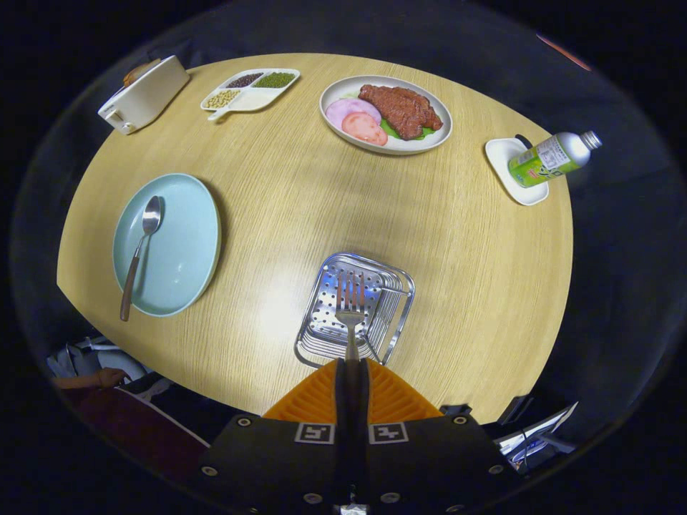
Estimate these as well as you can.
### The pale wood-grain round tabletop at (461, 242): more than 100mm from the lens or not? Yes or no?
yes

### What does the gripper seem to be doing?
It seems to be holding a fork over a metal tray, either picking it up or putting it down.

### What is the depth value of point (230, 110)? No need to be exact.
263mm

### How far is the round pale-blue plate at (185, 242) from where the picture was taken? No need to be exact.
253mm

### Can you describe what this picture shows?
A gripper reaches over a light wooden table holding a spoon on a blue plate, a dish of meat with sliced garnish, a divided tray of beans, a bottle on a small white dish, a white container and a metal rack.

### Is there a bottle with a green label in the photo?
Yes, on the right.

